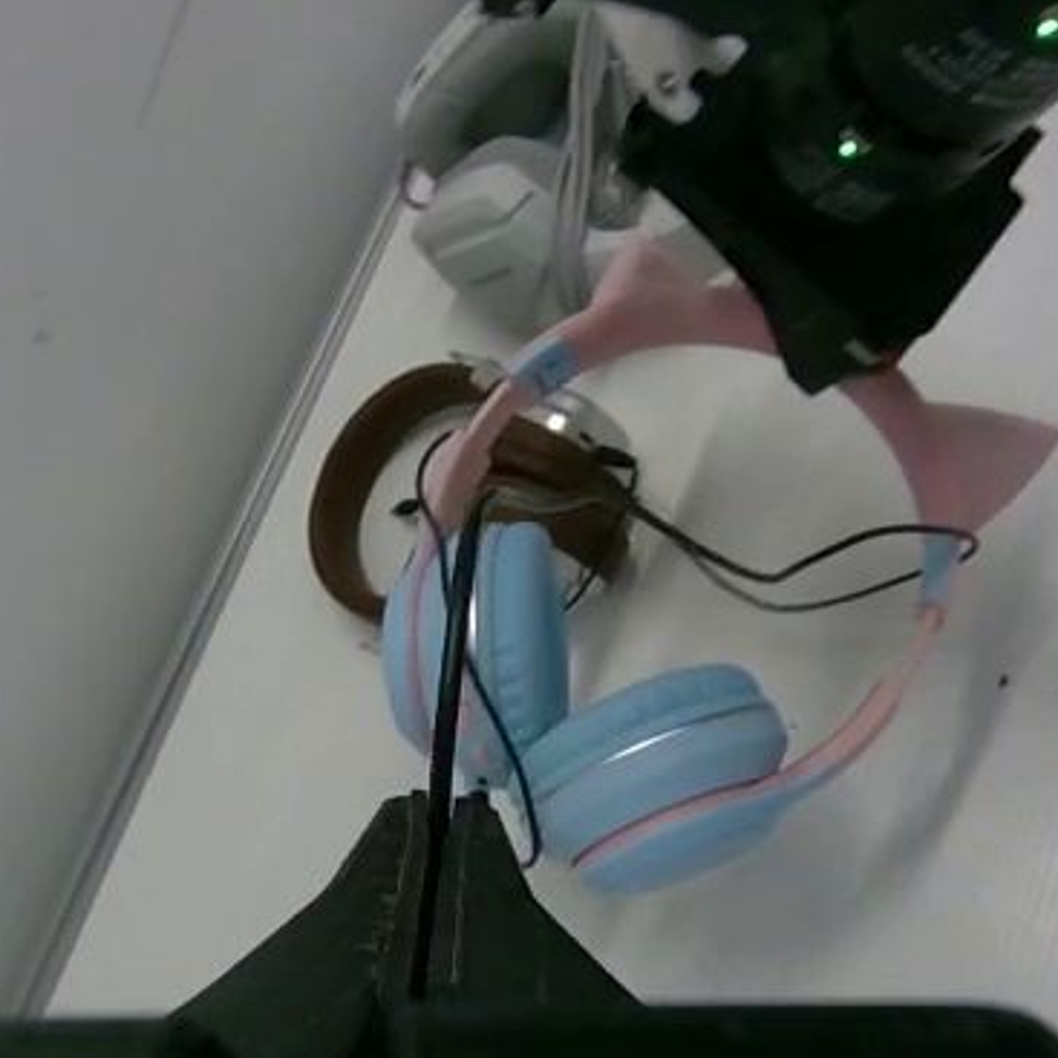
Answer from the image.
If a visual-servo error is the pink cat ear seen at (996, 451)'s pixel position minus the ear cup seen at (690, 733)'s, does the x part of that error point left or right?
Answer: right
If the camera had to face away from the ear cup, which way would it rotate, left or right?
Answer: left
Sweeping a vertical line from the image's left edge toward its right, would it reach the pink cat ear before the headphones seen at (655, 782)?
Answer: no
